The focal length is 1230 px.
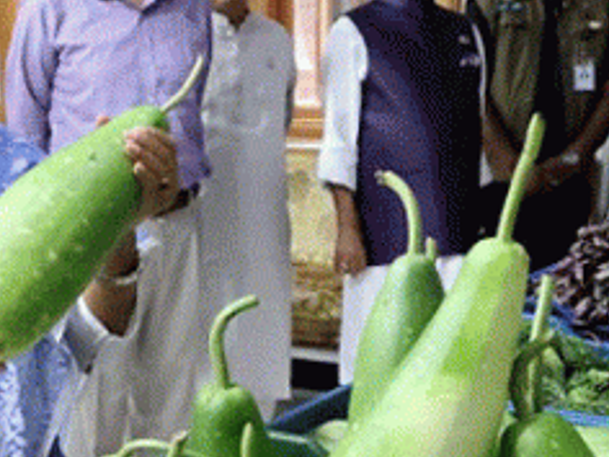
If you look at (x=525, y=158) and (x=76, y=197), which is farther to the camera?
(x=76, y=197)

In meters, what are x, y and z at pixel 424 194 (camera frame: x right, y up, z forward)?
(0.39, 0.11, 4.12)

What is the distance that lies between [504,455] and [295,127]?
205 inches

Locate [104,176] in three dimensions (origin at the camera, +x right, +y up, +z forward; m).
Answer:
(-0.22, 0.06, 1.37)

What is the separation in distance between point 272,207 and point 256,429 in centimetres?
352

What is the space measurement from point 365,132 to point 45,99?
1.06 metres

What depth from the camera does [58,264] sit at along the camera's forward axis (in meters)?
1.31

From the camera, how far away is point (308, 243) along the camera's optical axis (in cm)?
607

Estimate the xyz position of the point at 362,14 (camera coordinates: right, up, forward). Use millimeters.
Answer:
(181, 695, 4140)

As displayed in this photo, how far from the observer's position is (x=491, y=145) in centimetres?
455

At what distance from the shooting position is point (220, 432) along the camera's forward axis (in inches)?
43.4

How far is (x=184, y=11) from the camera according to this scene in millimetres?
3923

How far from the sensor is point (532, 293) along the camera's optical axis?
2.33m

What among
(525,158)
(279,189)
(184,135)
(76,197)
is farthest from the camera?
(279,189)

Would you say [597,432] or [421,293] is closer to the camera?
[421,293]

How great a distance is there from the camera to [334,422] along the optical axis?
141 centimetres

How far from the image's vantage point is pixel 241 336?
4655 millimetres

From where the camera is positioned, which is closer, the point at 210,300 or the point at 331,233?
the point at 210,300

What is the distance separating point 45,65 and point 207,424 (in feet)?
9.55

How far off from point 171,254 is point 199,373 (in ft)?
1.65

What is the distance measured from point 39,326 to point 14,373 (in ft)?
1.01

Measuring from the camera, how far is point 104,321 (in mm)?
1681

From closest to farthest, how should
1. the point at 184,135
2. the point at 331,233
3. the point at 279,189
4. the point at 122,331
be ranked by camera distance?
the point at 122,331 → the point at 184,135 → the point at 279,189 → the point at 331,233
